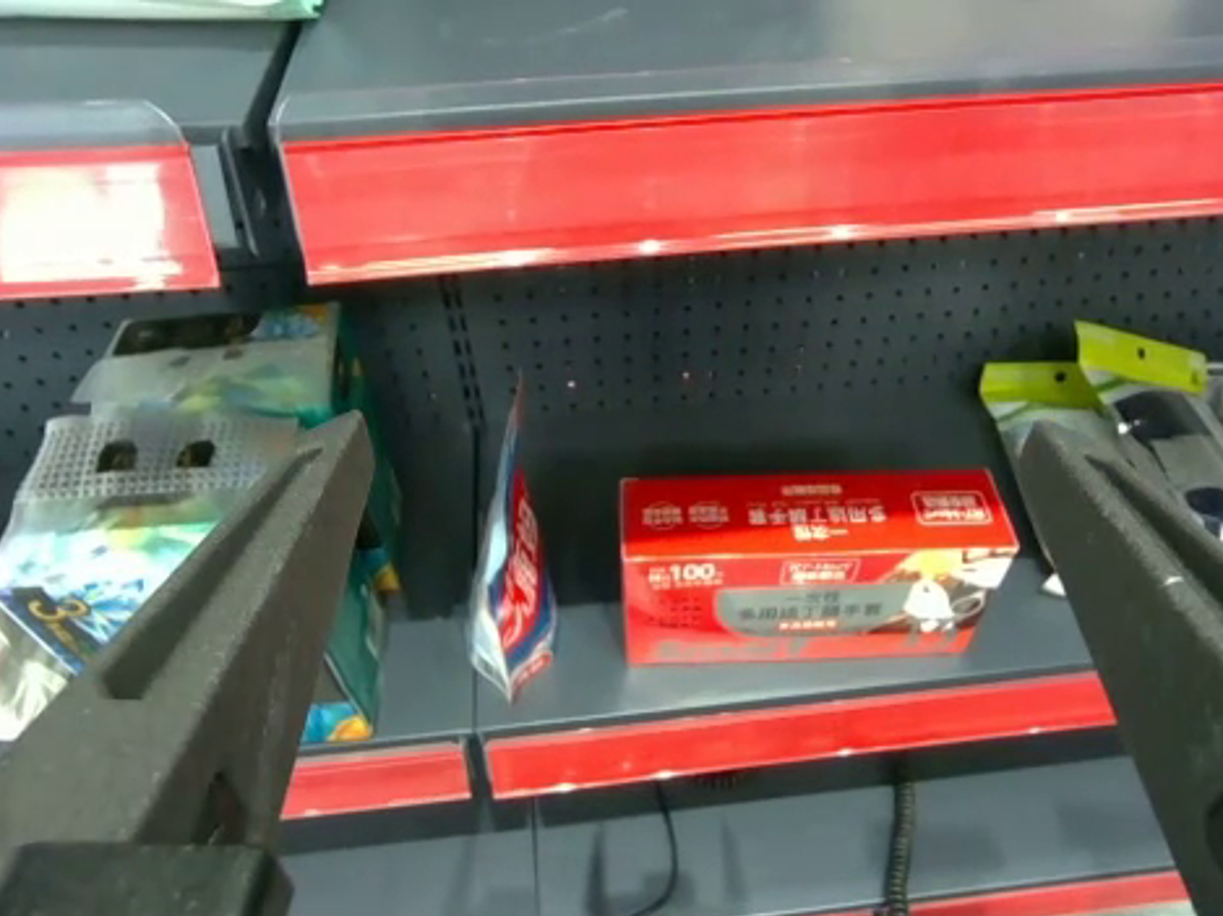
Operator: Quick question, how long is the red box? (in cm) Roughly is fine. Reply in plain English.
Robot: At its longest, the red box measures roughly 23 centimetres.
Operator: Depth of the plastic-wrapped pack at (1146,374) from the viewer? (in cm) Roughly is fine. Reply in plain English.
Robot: The plastic-wrapped pack at (1146,374) appears at a camera distance of 71 centimetres.
